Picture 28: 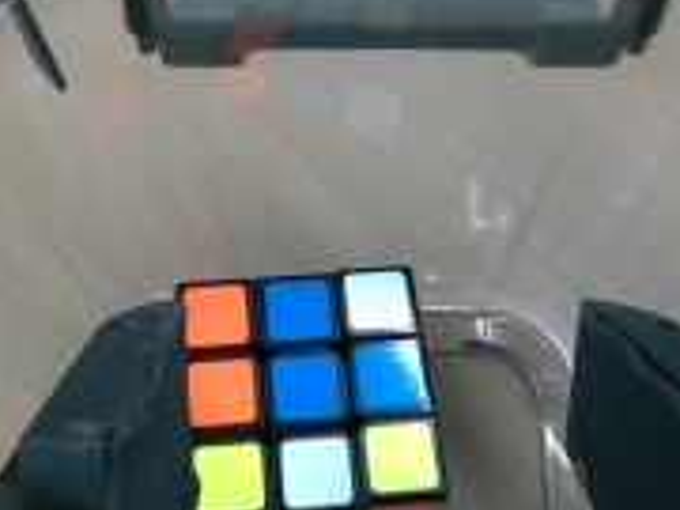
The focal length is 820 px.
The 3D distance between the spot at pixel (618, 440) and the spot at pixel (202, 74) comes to 11.3 cm.
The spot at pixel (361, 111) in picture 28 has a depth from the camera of 18.3 cm.
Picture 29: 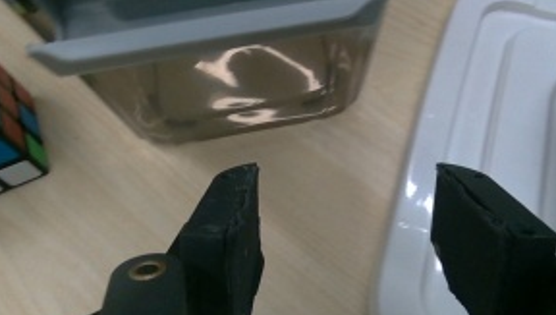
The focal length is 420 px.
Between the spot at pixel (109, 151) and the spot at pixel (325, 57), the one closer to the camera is the spot at pixel (325, 57).
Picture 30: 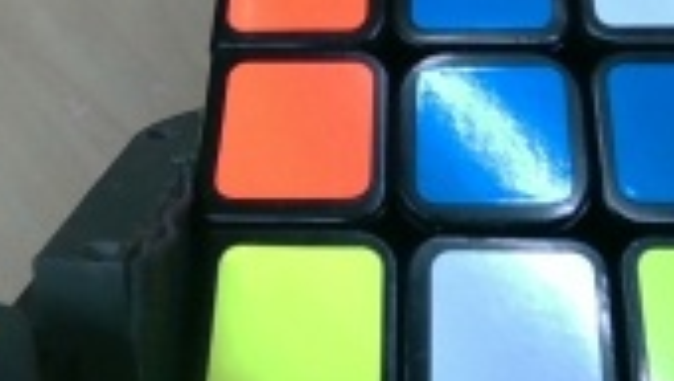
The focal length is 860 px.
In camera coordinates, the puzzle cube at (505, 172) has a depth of 7.8 cm.
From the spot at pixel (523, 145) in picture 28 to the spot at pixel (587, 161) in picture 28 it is 1.5 cm.
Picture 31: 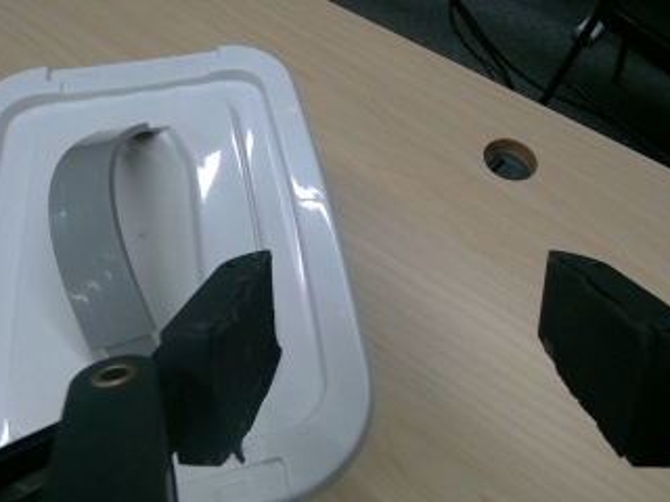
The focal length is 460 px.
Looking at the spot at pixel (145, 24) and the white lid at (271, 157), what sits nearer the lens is the white lid at (271, 157).
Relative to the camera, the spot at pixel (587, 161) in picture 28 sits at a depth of 18.8 cm.
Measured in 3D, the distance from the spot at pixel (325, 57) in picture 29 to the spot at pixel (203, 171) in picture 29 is 8.5 cm.
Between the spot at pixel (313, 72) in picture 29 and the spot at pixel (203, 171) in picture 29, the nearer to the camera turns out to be the spot at pixel (313, 72) in picture 29.
